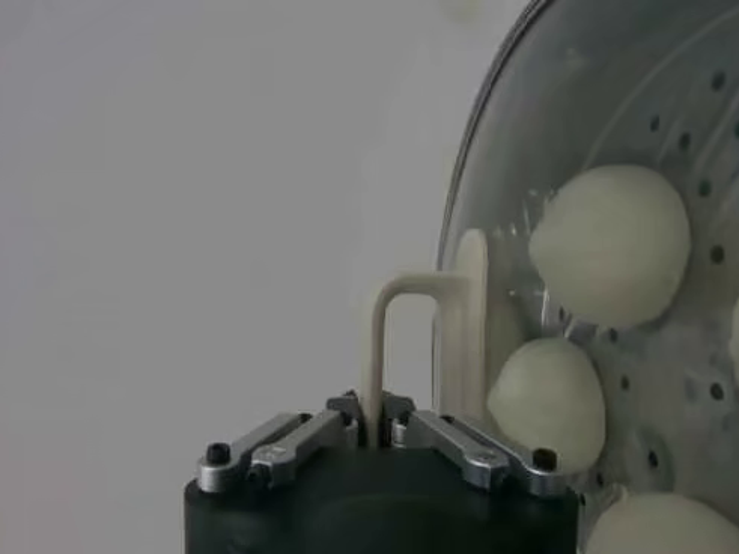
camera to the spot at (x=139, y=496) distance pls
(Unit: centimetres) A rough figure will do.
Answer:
about 45 cm
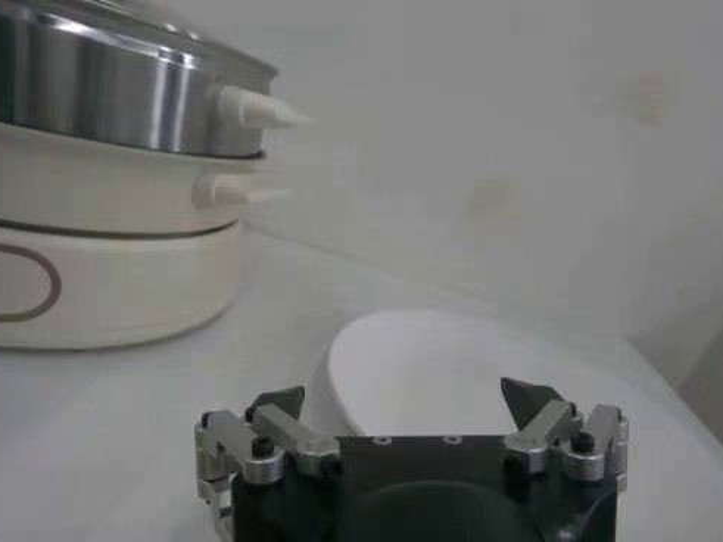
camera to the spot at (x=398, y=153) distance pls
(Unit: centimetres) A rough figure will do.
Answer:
about 67 cm
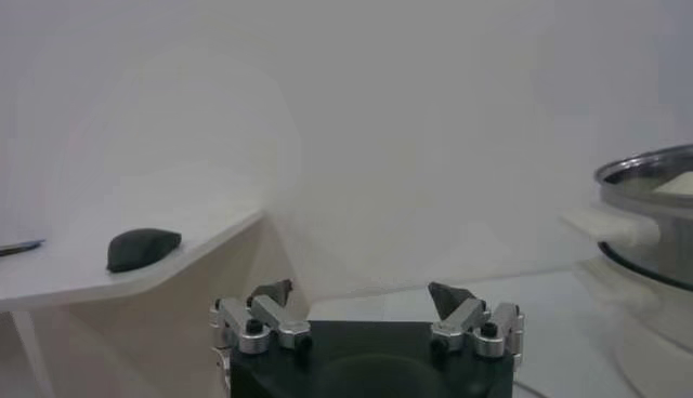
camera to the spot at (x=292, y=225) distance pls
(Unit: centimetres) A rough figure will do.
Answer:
about 69 cm
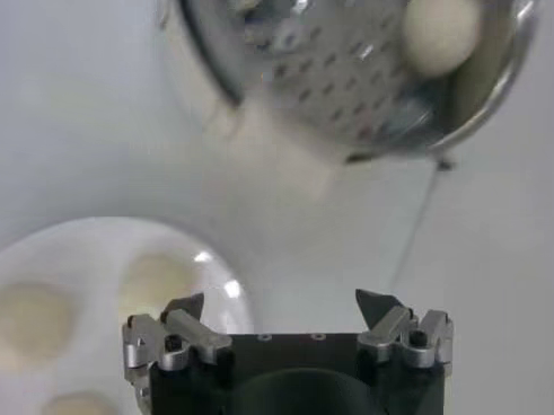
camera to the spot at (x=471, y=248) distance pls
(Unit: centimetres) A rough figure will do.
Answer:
about 60 cm
